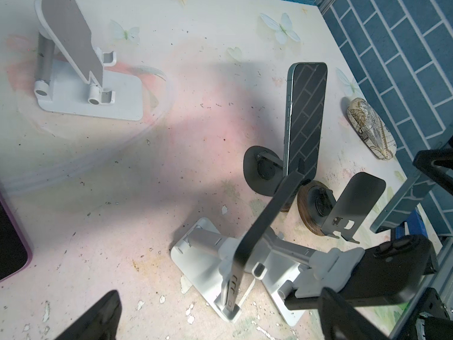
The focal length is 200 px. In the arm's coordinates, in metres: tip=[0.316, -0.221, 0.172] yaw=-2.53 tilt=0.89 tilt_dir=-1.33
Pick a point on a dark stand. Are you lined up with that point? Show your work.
Dark stand: at (354, 202)
Spot straight below the gripper: (157, 276)
Offset right in the picture ≈ 0.264 m
Offset up in the picture ≈ 0.089 m
Picture right, in the arm's axes = (cos(yaw), sin(yaw)) = (cos(-2.53), sin(-2.53)) = (-0.819, -0.574)
Picture up, in the arm's axes = (-sin(yaw), cos(yaw)) = (0.574, -0.819)
Move = offset right × picture right + offset up × picture up = 0.264 × (-0.819, -0.574) + 0.089 × (0.574, -0.819) = (-0.165, -0.224) m
Target = tip + move = (0.316, -0.221) + (-0.165, -0.224) = (0.151, -0.445) m
Distance to move = √((-0.165)² + (-0.224)²) = 0.278 m
Lined up (within 0.02 m)? 0.278 ≥ 0.02, so no
